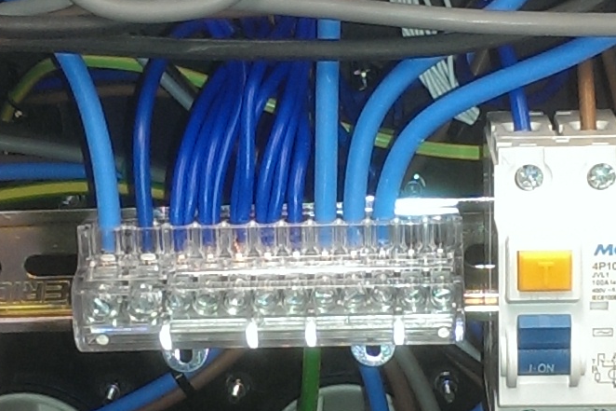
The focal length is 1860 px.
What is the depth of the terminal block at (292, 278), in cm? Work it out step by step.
Opposite edges: (72, 293), (463, 273)
Actual size ≈ 10.6 cm
Size in the image = √((463 − 72)² + (293 − 273)²) = 392 px
Depth = focal length × actual size ÷ size in the image = 1860 × 10.6 ÷ 392 = 50.3 cm
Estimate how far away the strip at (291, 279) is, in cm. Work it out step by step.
Opposite edges: (71, 286), (462, 274)
Actual size ≈ 10.6 cm
Size in the image = √((462 − 71)² + (286 − 274)²) = 391 px
Depth = focal length × actual size ÷ size in the image = 1860 × 10.6 ÷ 391 = 50.4 cm
